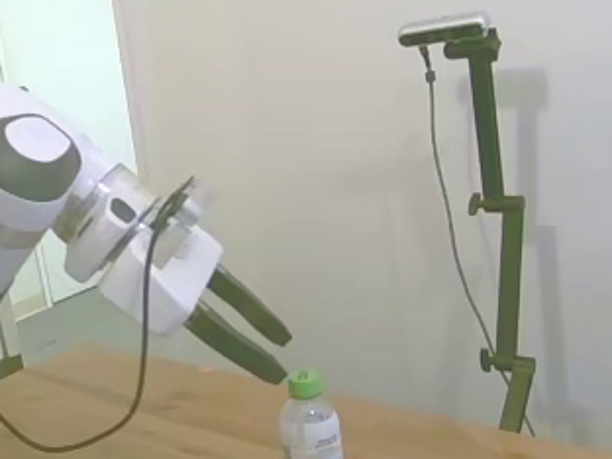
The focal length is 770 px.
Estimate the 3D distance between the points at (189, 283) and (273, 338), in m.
0.139
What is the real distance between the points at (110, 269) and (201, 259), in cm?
12.3
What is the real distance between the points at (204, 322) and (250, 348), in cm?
4.5
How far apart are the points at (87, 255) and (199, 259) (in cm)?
12.8
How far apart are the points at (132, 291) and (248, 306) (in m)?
0.167
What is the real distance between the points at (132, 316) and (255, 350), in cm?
11.3
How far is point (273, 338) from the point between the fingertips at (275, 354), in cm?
4.0
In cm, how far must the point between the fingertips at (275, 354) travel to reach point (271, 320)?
4.4
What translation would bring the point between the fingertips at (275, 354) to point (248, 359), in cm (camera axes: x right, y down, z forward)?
-2.8, -0.1, -4.9
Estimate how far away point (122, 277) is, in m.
0.606
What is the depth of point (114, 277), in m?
0.608
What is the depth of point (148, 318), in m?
0.606
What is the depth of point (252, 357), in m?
0.653
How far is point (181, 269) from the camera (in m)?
0.657
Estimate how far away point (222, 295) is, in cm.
73.9
